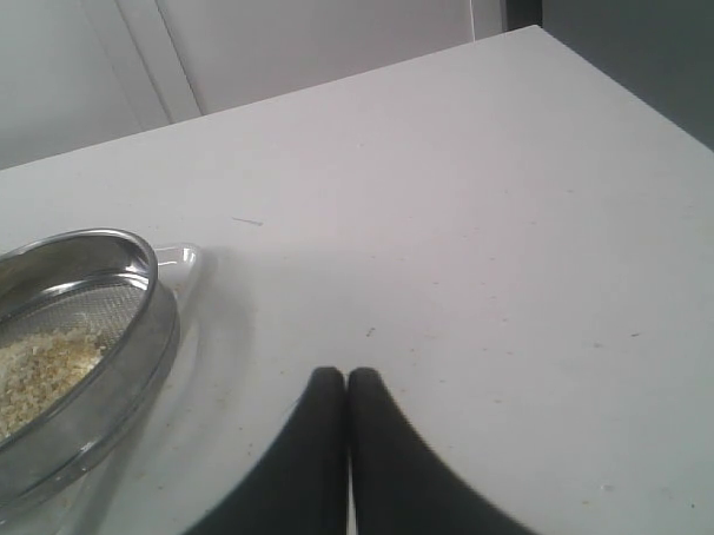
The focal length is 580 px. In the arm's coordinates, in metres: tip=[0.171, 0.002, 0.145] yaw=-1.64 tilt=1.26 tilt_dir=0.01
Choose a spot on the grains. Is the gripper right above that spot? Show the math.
Grains: pixel (19, 377)
Spot straight below the gripper: below the image
Gap right in the image ≈ -0.220 m
Gap up in the image ≈ 0.158 m
Image right, in the arm's axes = (cos(yaw), sin(yaw)) = (cos(-1.64), sin(-1.64)) = (-0.069, -0.998)
Image up, in the arm's axes = (-sin(yaw), cos(yaw)) = (0.998, -0.069)
Move = gap right × image right + gap up × image up = -0.220 × (-0.069, -0.998) + 0.158 × (0.998, -0.069) = (0.173, 0.209) m
Target = tip + move = (0.171, 0.002) + (0.173, 0.209) = (0.344, 0.211) m
Length of the move = √(0.173² + 0.209²) = 0.271 m
Lined up (within 0.02 m)? 0.271 ≥ 0.02, so no
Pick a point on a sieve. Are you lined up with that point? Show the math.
Sieve: pixel (138, 342)
Spot straight below the gripper: below the image
Gap right in the image ≈ -0.132 m
Gap up in the image ≈ 0.147 m
Image right, in the arm's axes = (cos(yaw), sin(yaw)) = (cos(-1.64), sin(-1.64)) = (-0.069, -0.998)
Image up, in the arm's axes = (-sin(yaw), cos(yaw)) = (0.998, -0.069)
Move = gap right × image right + gap up × image up = -0.132 × (-0.069, -0.998) + 0.147 × (0.998, -0.069) = (0.156, 0.122) m
Target = tip + move = (0.171, 0.002) + (0.156, 0.122) = (0.327, 0.124) m
Length of the move = √(0.156² + 0.122²) = 0.198 m
Lined up (within 0.02 m)? 0.198 ≥ 0.02, so no
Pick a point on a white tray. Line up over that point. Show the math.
White tray: pixel (185, 258)
Spot straight below the gripper: below the image
Gap right in the image ≈ -0.152 m
Gap up in the image ≈ 0.283 m
Image right, in the arm's axes = (cos(yaw), sin(yaw)) = (cos(-1.64), sin(-1.64)) = (-0.069, -0.998)
Image up, in the arm's axes = (-sin(yaw), cos(yaw)) = (0.998, -0.069)
Move = gap right × image right + gap up × image up = -0.152 × (-0.069, -0.998) + 0.283 × (0.998, -0.069) = (0.293, 0.132) m
Target = tip + move = (0.171, 0.002) + (0.293, 0.132) = (0.464, 0.134) m
Length of the move = √(0.293² + 0.132²) = 0.321 m
Lined up to begin with (within 0.02 m)? 0.321 ≥ 0.02, so no
